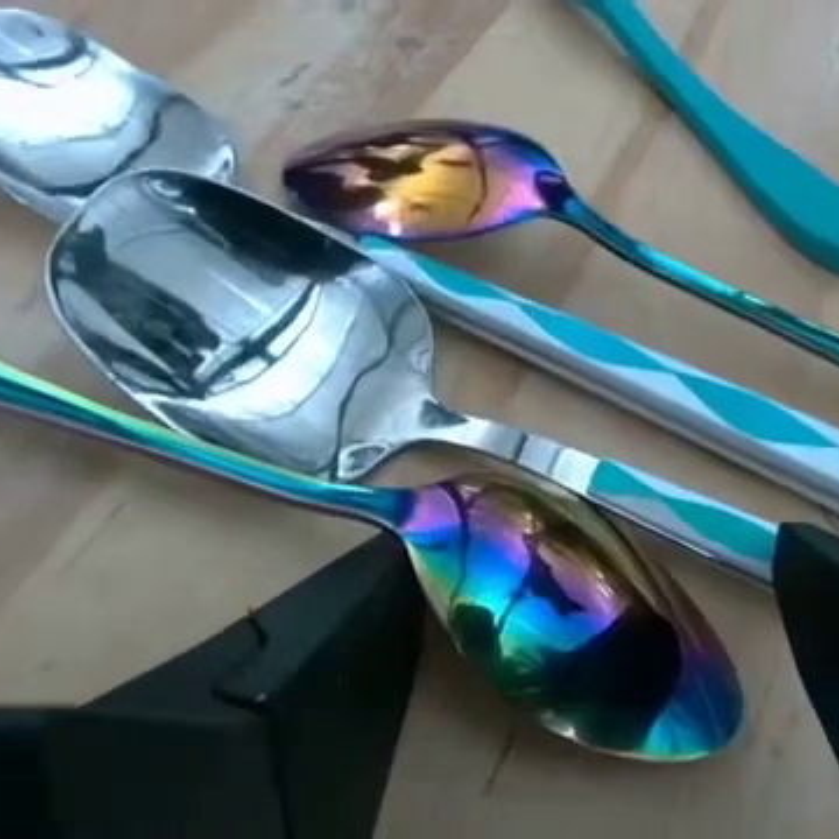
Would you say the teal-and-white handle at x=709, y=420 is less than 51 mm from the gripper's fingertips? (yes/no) yes
